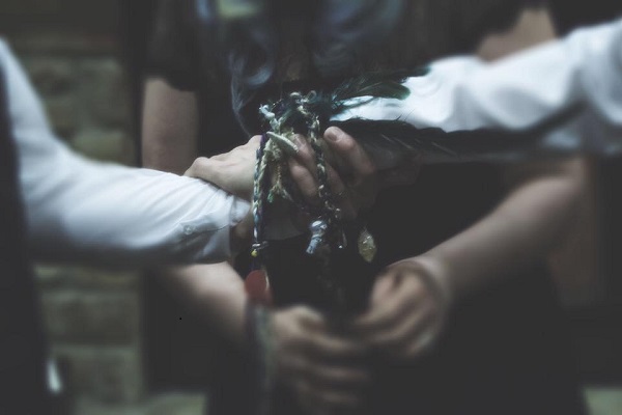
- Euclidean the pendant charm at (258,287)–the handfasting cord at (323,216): 0.4 feet
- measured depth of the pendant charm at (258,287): 5.3 feet
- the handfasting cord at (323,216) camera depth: 5.1 feet
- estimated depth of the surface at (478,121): 4.8 feet
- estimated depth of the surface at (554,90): 4.6 feet
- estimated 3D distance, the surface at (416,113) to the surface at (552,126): 0.6 feet
